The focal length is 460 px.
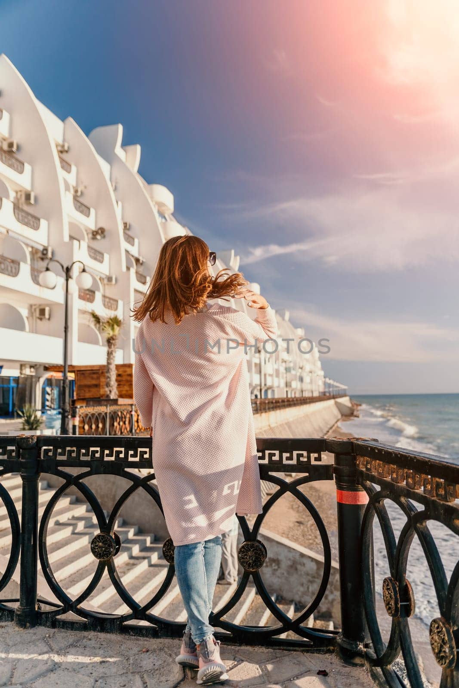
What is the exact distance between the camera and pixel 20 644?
7.80 feet

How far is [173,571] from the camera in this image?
2449 millimetres

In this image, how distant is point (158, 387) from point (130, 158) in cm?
3451

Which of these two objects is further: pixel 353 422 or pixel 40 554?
pixel 353 422

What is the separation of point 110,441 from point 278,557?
6.05 meters

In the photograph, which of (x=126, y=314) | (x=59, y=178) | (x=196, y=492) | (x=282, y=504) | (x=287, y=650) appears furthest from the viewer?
(x=126, y=314)

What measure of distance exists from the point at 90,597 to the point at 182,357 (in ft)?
17.0

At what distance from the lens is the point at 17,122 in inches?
859

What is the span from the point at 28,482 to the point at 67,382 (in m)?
10.5

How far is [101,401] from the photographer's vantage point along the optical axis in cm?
1405

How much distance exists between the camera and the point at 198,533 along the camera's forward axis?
1.93 m

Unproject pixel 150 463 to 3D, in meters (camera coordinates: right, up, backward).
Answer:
(-0.43, -0.65, -2.49)

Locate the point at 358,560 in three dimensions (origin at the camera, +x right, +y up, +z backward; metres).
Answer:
(0.63, -1.07, -2.24)

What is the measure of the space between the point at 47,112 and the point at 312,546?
25275mm

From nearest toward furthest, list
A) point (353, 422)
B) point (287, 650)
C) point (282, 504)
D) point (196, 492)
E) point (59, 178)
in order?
1. point (196, 492)
2. point (287, 650)
3. point (282, 504)
4. point (59, 178)
5. point (353, 422)

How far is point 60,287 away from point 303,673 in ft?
69.8

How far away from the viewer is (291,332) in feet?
257

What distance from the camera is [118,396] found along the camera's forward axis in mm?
18219

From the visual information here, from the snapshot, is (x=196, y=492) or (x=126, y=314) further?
(x=126, y=314)

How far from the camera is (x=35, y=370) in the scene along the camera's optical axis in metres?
22.0

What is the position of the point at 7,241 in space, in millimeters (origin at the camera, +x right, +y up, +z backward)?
(-9328, 4311, -19156)

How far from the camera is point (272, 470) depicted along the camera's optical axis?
235 cm

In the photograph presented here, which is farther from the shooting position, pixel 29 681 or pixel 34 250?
pixel 34 250
